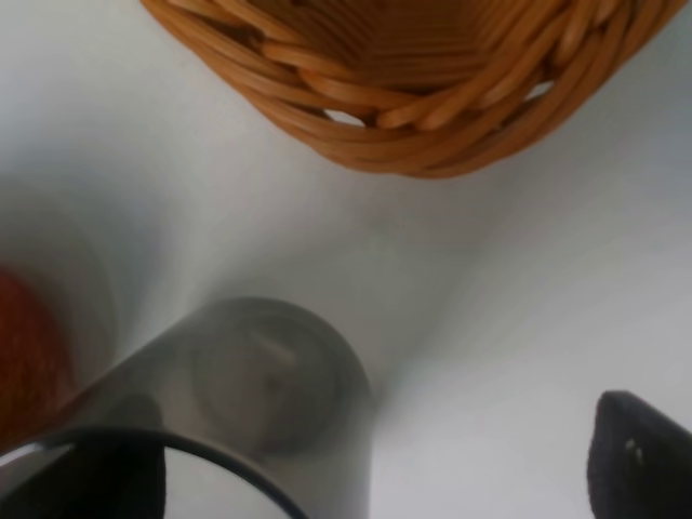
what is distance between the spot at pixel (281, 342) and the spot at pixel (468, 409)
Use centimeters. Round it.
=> It's about 6 cm.
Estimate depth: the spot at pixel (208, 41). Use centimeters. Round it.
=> 11 cm from the camera.
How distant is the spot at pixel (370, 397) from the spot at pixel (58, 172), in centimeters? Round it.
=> approx 11 cm
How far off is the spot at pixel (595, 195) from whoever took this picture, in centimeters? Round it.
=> Around 17 cm.
